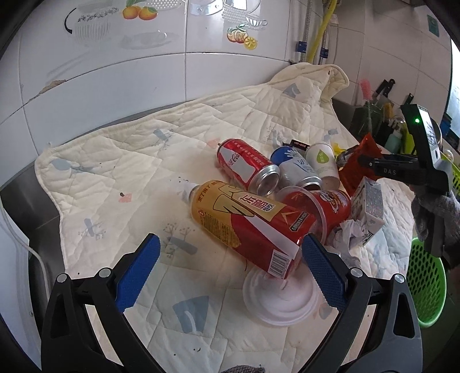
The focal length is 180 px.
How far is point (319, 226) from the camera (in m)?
0.163
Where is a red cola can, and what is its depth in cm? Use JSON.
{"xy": [243, 163], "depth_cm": 27.0}
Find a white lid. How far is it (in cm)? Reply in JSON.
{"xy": [278, 302], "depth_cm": 15.3}
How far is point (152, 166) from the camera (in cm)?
30.8
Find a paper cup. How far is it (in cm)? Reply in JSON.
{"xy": [320, 154], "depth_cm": 30.0}
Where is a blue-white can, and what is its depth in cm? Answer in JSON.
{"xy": [296, 171], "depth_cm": 26.1}
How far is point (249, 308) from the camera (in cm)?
15.9
